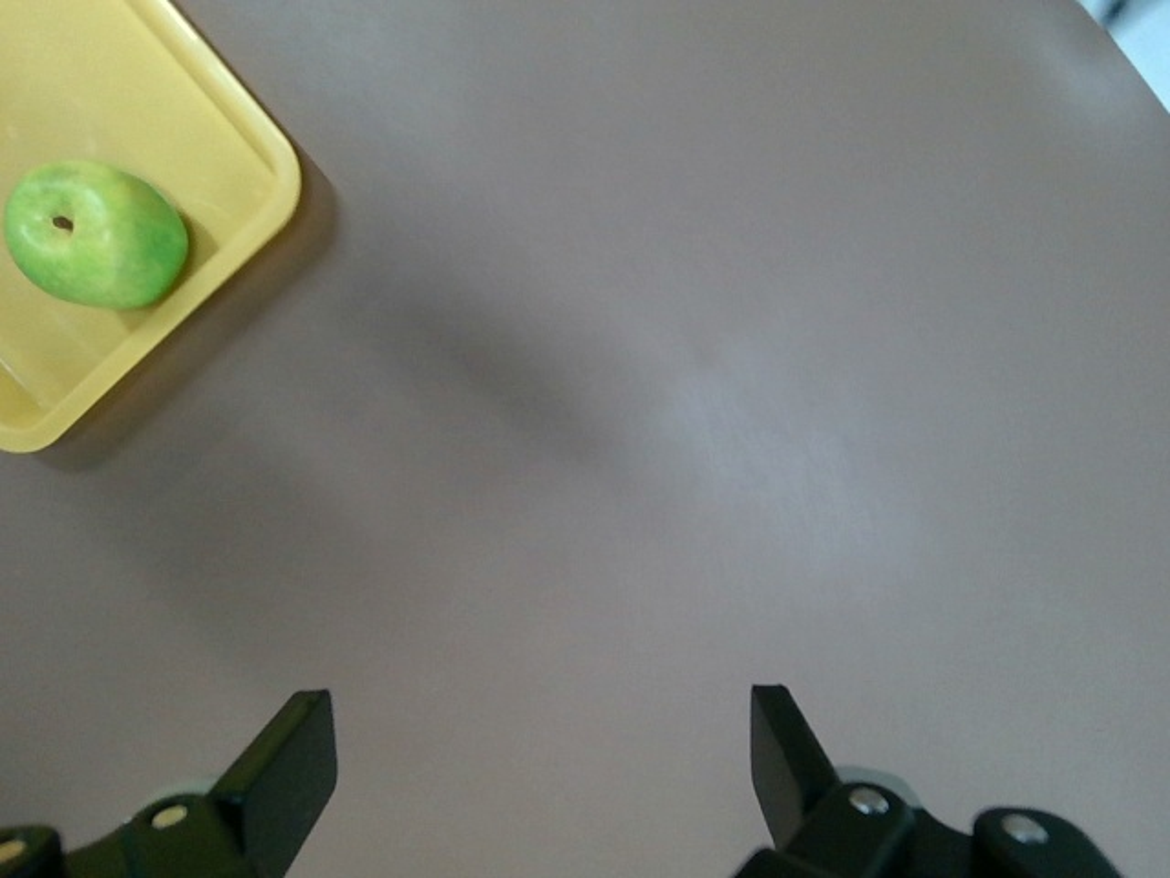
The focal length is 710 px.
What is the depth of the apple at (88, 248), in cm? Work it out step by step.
Real size ≈ 7.6 cm
Edges: (63, 300), (126, 173)
Apparent size = √((126 - 63)² + (300 - 173)²) = 142 px
Depth = focal length · real size / apparent size = 710 · 7.6 / 142 = 38.0 cm
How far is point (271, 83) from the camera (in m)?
0.425
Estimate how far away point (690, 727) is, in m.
0.447
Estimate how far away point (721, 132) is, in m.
0.413
